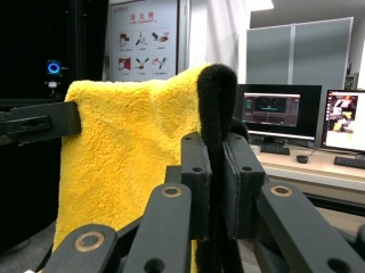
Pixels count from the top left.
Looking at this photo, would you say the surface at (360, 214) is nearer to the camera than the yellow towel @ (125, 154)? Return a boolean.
false

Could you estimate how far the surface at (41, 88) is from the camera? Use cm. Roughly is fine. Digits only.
146

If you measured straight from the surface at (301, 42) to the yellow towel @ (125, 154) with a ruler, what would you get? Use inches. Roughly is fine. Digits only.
74

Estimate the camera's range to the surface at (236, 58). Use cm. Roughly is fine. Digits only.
193

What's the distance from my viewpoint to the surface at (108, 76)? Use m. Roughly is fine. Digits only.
1.75

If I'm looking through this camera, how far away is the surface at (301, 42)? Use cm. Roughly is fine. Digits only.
171

